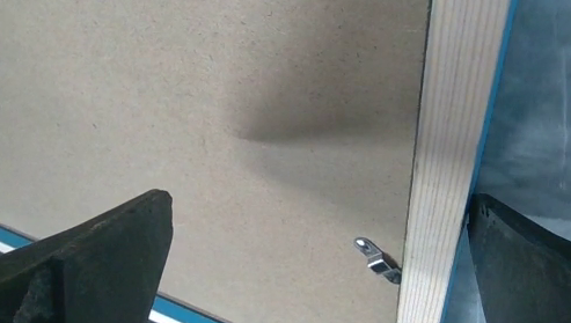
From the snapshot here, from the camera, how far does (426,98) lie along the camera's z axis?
119 mm

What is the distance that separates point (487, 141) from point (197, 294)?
0.196 metres

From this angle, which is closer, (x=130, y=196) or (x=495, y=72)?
(x=495, y=72)

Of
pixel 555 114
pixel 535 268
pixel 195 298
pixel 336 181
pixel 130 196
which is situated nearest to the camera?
pixel 535 268

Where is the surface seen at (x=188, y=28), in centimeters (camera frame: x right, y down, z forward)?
(-2.9, -4.0, 15.2)

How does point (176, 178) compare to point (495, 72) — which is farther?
point (176, 178)

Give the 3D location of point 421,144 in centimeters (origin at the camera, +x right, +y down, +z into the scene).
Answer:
(3.6, -0.5, 12.9)

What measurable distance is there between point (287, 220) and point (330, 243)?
0.018 meters

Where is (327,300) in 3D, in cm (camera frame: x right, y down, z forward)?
(1.9, 6.0, 22.0)

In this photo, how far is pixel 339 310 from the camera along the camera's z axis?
221 mm

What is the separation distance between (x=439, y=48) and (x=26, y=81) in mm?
176

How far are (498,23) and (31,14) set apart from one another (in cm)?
15.8

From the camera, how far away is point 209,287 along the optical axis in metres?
0.268

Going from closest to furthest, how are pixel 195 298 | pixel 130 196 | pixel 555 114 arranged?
pixel 555 114 < pixel 130 196 < pixel 195 298

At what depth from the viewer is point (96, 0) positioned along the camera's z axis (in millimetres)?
162

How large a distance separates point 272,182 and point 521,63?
0.096 metres

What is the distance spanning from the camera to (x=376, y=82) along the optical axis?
0.132 meters

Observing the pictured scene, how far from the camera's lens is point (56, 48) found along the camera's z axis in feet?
0.621

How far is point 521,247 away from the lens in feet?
0.328

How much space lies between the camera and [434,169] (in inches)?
5.23

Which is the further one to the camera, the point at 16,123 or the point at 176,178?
the point at 16,123

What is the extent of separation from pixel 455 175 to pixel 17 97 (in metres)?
0.189

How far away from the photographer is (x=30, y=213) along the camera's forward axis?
1.031 ft
